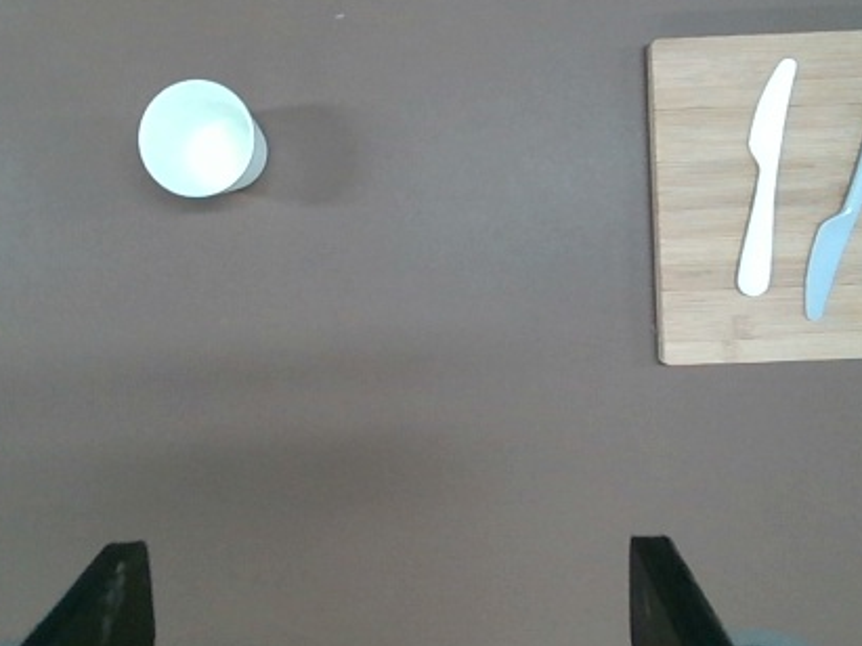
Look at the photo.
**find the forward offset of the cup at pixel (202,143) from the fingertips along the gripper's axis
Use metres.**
0.412 m.

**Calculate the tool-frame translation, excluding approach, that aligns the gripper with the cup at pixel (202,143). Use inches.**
6.0 in left, 3.6 in up.

